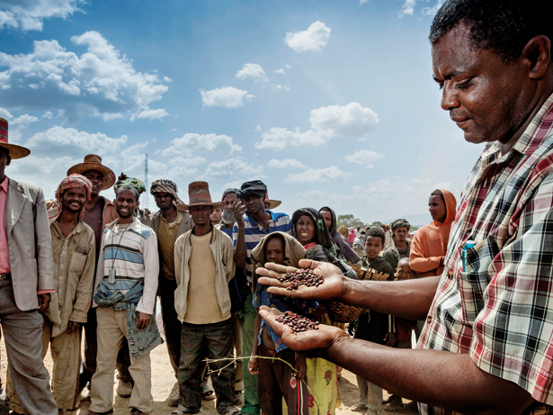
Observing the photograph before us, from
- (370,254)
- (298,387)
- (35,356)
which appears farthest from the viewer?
(370,254)

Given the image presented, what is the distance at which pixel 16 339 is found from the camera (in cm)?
379

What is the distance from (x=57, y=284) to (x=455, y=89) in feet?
16.1

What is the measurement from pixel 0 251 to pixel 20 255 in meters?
0.19

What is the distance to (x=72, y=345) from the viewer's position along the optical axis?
458 cm

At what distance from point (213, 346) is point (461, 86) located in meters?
4.41

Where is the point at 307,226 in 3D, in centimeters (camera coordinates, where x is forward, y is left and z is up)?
(456, -42, -25)

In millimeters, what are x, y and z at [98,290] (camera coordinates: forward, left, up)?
(4583, 2236, -1050)

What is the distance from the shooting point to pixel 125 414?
15.6ft

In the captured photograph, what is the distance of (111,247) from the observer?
4.69 metres

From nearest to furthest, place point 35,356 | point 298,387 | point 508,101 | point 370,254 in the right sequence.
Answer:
point 508,101, point 298,387, point 35,356, point 370,254

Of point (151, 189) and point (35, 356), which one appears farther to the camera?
point (151, 189)

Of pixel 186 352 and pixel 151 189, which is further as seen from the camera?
pixel 151 189

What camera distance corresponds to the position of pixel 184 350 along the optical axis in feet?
15.4

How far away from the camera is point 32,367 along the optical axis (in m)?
3.81

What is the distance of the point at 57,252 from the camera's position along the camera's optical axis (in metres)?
4.55

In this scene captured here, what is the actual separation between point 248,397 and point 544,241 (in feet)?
14.6

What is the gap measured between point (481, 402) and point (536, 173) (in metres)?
0.62

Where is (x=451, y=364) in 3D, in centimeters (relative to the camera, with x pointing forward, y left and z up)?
(95, -49, -44)

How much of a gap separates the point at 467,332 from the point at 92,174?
5934 millimetres

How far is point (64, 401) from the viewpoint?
4.55 m

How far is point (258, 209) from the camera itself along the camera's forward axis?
5.17 meters

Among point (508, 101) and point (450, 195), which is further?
point (450, 195)
